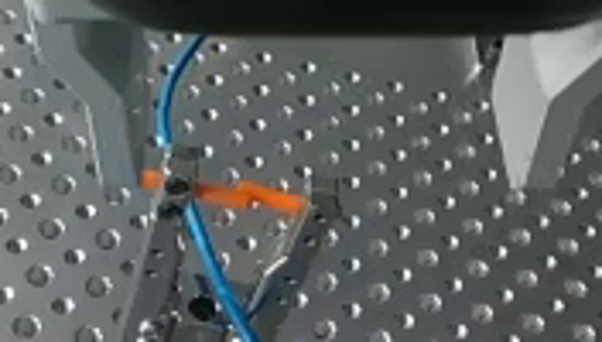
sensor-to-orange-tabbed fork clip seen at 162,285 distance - 20.5 centimetres.
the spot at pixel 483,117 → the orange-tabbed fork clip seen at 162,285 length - 27.8 centimetres.
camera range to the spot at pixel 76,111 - 40.4 centimetres.
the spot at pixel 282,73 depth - 44.2 centimetres.
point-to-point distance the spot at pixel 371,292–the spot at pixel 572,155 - 12.7 centimetres.
